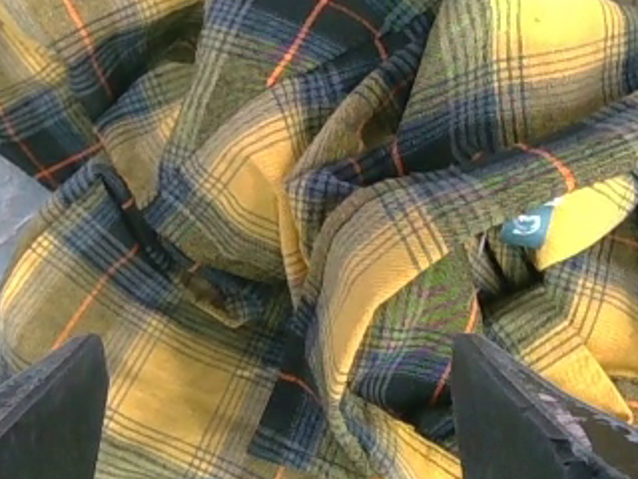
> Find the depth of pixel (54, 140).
It's about 34.0 centimeters away.
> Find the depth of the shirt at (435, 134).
It's about 25.1 centimeters away.
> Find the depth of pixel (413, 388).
It's about 27.1 centimeters away.
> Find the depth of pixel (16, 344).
It's about 29.5 centimeters away.
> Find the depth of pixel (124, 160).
It's about 31.0 centimeters away.
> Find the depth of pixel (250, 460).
It's about 29.7 centimeters away.
